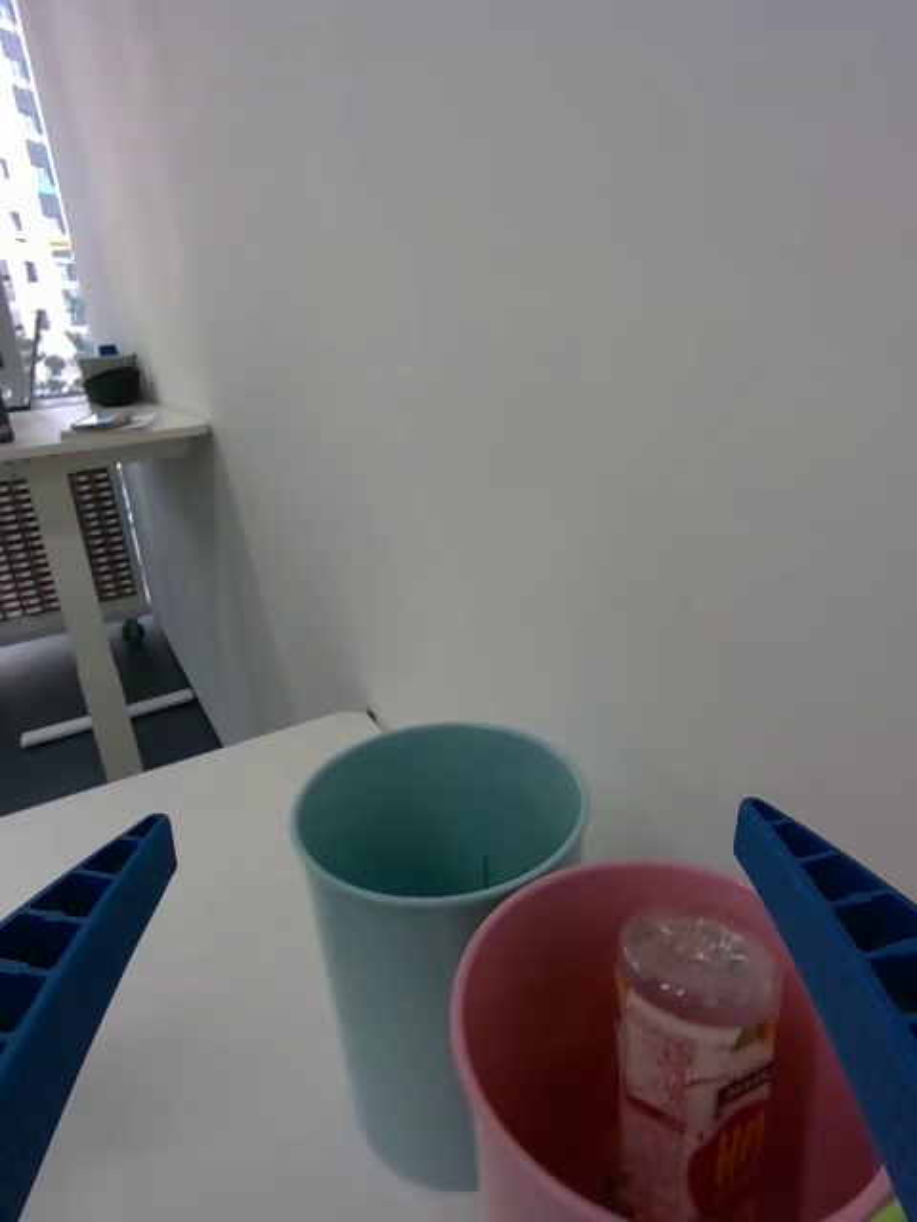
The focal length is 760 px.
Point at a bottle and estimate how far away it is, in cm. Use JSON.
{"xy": [696, 1016], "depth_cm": 29.5}
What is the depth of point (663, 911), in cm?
35.1
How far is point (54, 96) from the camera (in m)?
2.259
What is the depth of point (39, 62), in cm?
239.2
